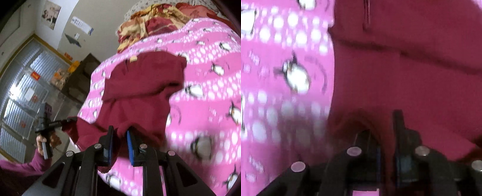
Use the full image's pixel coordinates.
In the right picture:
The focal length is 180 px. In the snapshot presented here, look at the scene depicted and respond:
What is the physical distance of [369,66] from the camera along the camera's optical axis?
256 millimetres

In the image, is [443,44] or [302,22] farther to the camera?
[443,44]

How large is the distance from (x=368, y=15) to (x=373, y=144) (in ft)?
0.72

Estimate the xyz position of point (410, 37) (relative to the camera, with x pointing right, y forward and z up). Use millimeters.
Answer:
(77, 266, 95)

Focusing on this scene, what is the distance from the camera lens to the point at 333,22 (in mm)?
273

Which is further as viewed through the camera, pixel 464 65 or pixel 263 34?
pixel 464 65

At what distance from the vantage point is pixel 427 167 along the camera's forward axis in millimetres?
75

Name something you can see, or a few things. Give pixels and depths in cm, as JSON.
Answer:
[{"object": "dark red garment", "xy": [420, 47], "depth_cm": 27.1}]

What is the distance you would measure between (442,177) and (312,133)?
0.18 meters

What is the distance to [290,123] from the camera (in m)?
0.22

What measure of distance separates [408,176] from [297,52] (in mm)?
227

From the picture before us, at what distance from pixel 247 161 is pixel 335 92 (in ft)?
0.50

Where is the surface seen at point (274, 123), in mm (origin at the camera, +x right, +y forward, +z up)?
(-111, 210, -36)

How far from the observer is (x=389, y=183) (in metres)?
0.08

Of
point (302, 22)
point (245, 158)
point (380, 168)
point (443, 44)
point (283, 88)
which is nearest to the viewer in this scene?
point (380, 168)

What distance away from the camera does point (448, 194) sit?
5.6cm

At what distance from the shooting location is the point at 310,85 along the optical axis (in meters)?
0.24

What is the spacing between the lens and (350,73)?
25.1 cm
